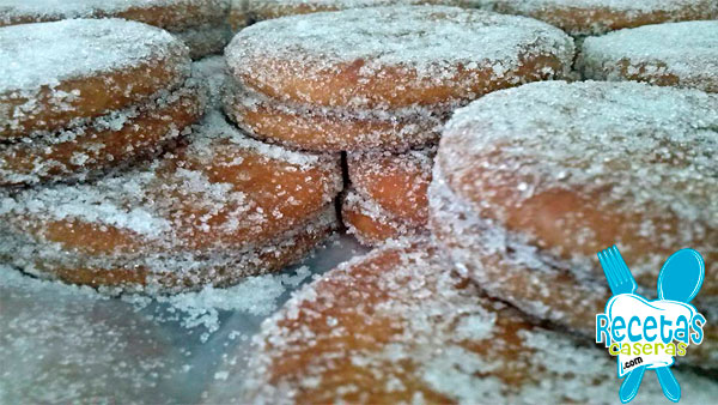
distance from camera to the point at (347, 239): 7.7 inches
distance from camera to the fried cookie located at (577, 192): 5.6 inches
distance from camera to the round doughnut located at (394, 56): 7.2 inches
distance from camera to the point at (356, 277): 6.1 inches
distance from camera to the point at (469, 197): 5.8 inches
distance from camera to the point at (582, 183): 5.6 inches
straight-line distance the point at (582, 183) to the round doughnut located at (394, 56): 2.2 inches
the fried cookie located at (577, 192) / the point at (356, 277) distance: 1.5 inches
